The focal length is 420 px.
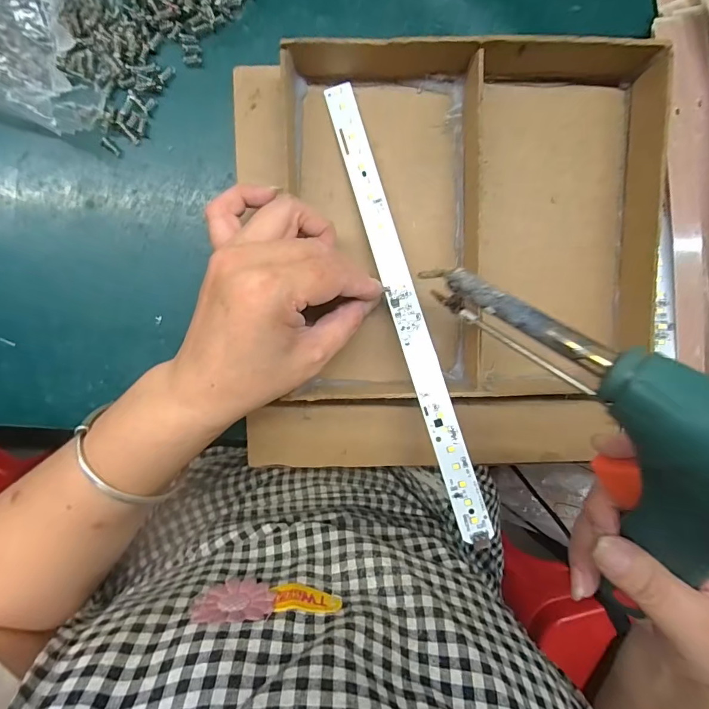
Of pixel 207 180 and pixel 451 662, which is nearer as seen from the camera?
pixel 451 662

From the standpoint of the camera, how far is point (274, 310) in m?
0.190

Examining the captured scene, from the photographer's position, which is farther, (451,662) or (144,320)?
(144,320)

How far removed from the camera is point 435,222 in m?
0.273

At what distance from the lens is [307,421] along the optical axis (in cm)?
28.0

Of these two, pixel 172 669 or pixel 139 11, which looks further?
pixel 139 11

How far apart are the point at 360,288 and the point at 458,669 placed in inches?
7.48

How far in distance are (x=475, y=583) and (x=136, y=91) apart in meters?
0.365

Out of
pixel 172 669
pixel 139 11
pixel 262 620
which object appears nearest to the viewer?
pixel 172 669

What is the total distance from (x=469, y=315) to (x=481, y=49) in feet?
0.501

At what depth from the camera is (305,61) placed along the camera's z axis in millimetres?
247

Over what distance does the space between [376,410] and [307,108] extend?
7.85 inches

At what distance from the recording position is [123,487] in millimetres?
226

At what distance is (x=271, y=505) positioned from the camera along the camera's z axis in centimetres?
32.7

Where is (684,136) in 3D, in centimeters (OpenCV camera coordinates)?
(20.3, -13.4, 25.7)

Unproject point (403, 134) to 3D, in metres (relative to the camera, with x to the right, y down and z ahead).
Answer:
(0.031, -0.141, 0.267)

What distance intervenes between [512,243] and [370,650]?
0.244 m

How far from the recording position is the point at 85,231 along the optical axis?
0.272 m

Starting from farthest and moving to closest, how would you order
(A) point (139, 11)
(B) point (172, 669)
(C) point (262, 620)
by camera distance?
(A) point (139, 11)
(C) point (262, 620)
(B) point (172, 669)

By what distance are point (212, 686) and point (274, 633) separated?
0.033 meters

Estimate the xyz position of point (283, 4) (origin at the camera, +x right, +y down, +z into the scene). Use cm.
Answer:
(-4.5, -22.0, 26.3)

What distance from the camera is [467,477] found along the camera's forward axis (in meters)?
0.236

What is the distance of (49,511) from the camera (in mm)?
223
